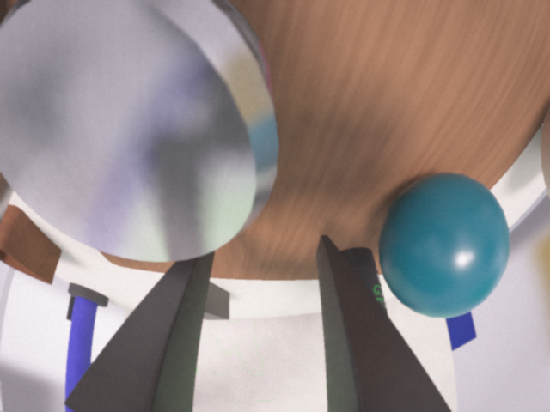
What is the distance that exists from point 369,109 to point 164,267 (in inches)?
6.99

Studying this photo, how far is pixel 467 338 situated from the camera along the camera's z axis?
0.869 m

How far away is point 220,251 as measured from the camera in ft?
0.441

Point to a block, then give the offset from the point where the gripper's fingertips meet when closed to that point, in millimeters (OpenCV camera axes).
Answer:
[217,303], offset (-51, 78, 95)

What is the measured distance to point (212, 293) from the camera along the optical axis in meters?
0.183

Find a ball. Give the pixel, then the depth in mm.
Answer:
(443, 245), 53 mm

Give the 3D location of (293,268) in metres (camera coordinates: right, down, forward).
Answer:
(0.015, 0.050, 0.165)

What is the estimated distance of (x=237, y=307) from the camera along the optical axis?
29.2 centimetres

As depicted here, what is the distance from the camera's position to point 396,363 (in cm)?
3.8

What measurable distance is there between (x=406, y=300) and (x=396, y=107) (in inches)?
2.86

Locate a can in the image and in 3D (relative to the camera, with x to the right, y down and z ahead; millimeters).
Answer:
(137, 122), at (-20, -12, 25)

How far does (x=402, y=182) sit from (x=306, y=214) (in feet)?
0.168

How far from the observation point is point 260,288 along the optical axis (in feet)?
0.691

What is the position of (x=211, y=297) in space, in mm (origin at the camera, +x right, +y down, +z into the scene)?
(-58, 85, 180)

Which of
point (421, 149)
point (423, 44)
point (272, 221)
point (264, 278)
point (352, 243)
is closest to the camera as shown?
point (423, 44)

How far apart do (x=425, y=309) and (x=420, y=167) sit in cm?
6.3

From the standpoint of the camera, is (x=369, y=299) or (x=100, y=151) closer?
(x=100, y=151)

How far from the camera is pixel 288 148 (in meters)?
0.074

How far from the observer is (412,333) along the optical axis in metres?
0.327

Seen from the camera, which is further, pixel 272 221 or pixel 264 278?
pixel 264 278
